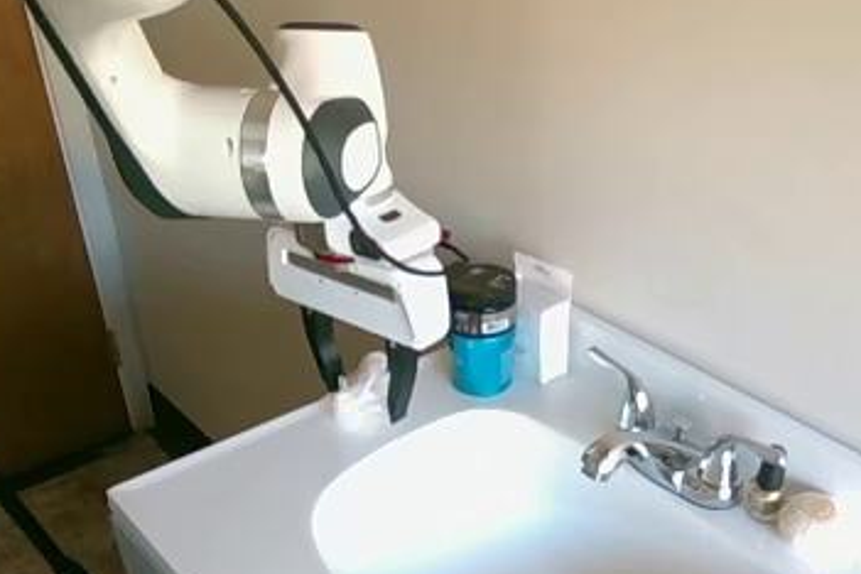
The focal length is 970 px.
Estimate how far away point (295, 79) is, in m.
0.69
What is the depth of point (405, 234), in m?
0.78
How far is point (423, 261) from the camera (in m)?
0.80
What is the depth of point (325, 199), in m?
0.69
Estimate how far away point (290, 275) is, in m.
0.89
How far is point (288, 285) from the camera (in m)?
0.90
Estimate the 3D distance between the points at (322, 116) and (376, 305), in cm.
19.3
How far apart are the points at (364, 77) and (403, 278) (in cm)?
15.6
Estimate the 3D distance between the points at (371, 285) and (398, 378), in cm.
9.1
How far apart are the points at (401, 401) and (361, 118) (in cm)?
27.6
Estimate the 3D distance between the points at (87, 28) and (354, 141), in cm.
19.1
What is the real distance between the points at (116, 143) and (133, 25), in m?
0.08
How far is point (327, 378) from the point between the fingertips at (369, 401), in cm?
4.8
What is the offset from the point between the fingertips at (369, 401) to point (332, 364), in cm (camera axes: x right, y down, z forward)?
-3.5, -3.5, 0.1
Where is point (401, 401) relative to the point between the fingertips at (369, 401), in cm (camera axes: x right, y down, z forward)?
3.7, 0.0, -4.2
